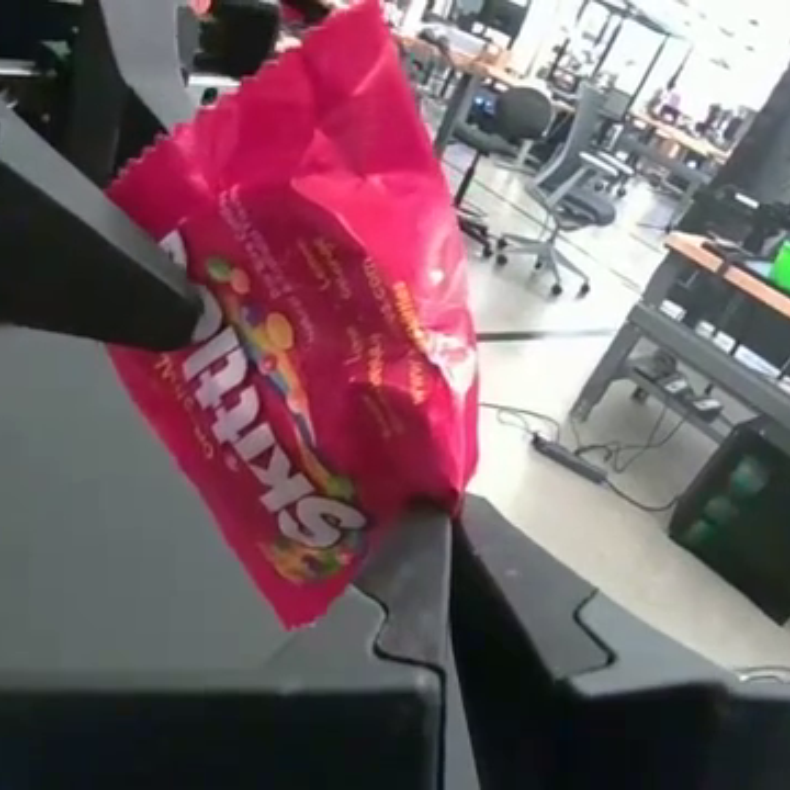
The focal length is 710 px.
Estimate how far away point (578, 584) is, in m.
0.074
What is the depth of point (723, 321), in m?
2.727
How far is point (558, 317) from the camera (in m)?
3.966
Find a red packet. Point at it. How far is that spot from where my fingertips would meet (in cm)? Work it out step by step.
Where the fingertips would meet: at (455, 520), depth ≈ 10.9 cm
Red packet: at (308, 409), depth ≈ 11.2 cm
Ahead = object depth - fingertip depth = 11.2 - 10.9 = 0.3 cm
Right of the fingertips ≈ -2.3 cm
Down from the fingertips ≈ -1.7 cm
Straight-line distance = √(ahead² + right² + down²) = √(0.3² + (-2.3)² + (-1.7)²) = 2.9 cm
